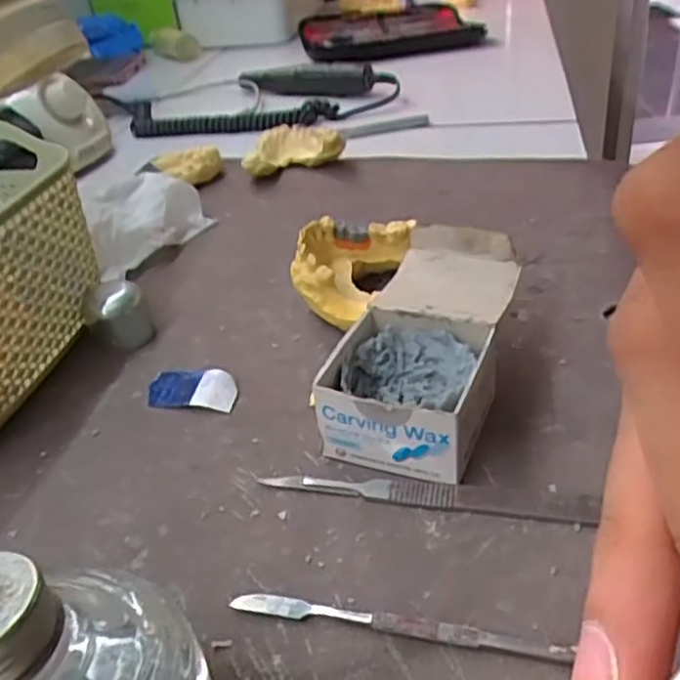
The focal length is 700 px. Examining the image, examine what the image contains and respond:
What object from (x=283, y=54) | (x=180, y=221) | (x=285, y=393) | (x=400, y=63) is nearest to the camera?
(x=285, y=393)

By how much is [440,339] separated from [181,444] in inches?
4.45

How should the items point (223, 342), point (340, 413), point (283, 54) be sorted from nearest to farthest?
point (340, 413), point (223, 342), point (283, 54)

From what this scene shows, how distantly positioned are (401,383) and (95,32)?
2.328 ft

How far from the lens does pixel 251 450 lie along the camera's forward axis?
0.276 m

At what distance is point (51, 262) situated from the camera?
0.314 metres

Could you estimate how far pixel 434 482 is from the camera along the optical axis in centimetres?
25.1

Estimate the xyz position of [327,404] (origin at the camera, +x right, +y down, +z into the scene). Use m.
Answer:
(-0.004, 0.023, 0.251)

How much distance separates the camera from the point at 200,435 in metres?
0.286

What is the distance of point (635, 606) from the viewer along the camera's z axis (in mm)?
92

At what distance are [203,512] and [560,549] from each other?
0.124m

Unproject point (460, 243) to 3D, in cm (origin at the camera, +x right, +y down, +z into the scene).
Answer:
(5.4, -4.3, 31.3)

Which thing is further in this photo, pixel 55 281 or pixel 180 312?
pixel 180 312

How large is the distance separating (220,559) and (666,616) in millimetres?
170

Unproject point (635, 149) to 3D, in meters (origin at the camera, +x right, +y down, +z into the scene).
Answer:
(0.990, -0.637, 2.335)

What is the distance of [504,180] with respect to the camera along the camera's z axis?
46.7cm

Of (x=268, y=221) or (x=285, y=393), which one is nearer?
(x=285, y=393)

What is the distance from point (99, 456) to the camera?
0.283 m

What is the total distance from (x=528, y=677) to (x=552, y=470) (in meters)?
0.080

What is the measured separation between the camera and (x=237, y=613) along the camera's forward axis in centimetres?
21.6

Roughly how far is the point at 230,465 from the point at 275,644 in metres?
0.080

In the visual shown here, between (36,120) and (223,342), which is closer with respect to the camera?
(223,342)

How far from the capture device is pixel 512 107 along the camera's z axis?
1.124m
